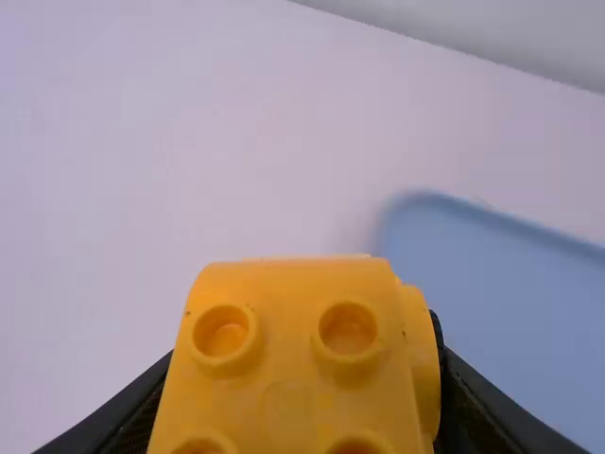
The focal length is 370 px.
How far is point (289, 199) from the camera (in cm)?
22.8
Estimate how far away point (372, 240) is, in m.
0.218
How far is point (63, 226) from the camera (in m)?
0.201
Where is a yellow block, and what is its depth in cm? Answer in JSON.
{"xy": [303, 355], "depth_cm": 6.2}
